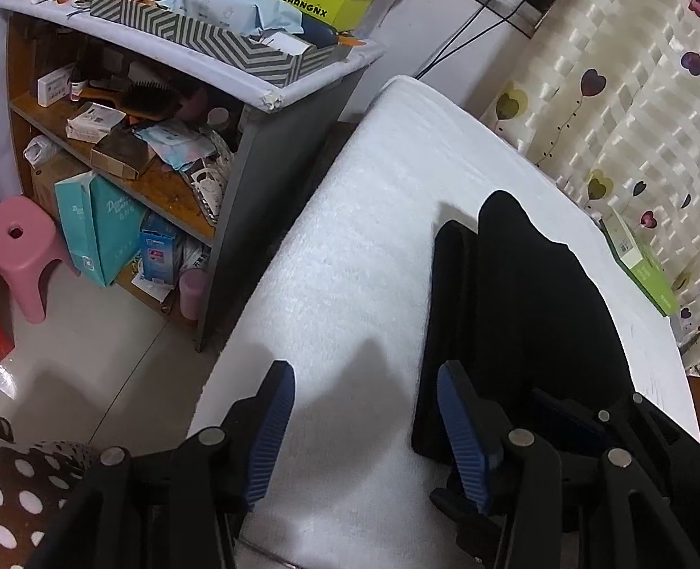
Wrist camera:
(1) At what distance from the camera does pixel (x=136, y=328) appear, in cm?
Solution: 69.0
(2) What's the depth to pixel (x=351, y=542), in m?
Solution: 0.108
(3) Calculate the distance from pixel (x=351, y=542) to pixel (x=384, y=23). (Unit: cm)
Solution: 79.5
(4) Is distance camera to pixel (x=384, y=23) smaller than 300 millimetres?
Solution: No
